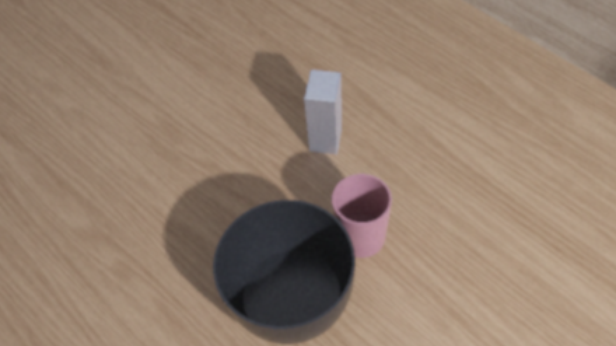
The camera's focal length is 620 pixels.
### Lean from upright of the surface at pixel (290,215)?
3 deg

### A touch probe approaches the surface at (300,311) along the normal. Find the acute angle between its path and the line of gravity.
0 deg

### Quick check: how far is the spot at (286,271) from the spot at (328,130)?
0.141 m

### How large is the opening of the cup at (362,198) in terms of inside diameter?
0.047 m

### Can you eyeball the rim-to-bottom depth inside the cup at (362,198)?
0.063 m

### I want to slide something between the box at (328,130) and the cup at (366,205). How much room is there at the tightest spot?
0.070 m

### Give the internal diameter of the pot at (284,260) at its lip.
0.109 m

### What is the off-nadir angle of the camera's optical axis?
34 deg

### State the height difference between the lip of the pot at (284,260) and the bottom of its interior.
0.070 m

